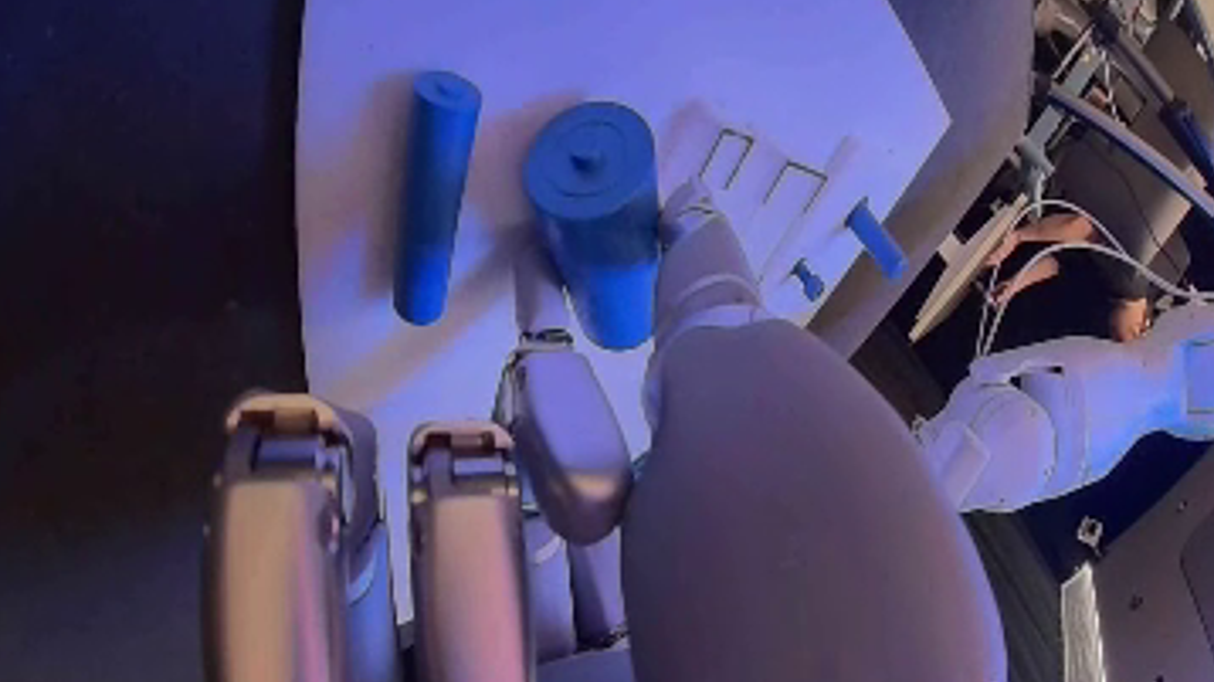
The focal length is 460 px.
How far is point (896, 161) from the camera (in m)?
0.27
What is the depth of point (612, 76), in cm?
11.3
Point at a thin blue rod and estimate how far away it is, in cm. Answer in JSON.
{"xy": [435, 188], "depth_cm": 8.7}
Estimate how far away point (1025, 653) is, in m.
1.49
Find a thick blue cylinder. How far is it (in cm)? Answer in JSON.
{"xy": [591, 208], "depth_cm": 10.5}
